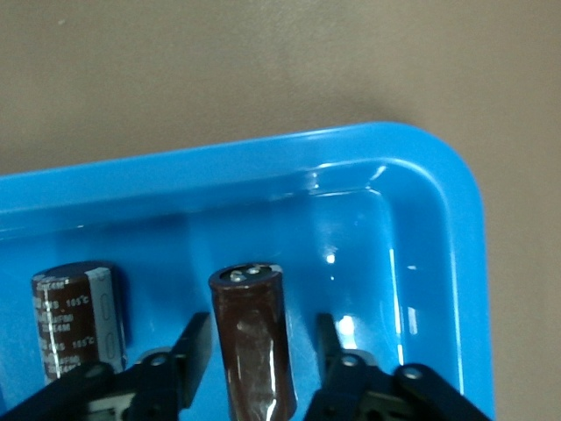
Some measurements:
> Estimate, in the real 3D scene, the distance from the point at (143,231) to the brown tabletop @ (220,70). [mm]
About 77 mm.
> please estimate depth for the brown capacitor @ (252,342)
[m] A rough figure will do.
About 0.12 m.
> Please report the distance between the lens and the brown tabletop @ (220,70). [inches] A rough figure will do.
About 6 in.
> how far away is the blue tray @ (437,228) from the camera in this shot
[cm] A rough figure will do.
About 12 cm.
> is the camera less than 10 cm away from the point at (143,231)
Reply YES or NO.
NO.
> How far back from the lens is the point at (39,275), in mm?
About 129 mm.
